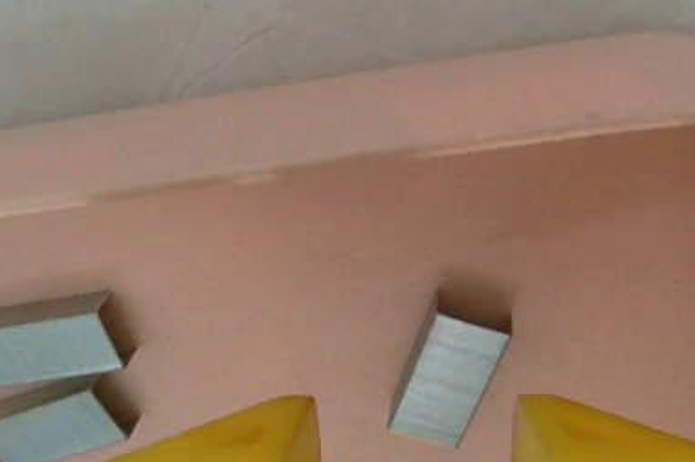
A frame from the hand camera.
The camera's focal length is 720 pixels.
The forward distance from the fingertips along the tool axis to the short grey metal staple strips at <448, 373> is 2 centimetres.
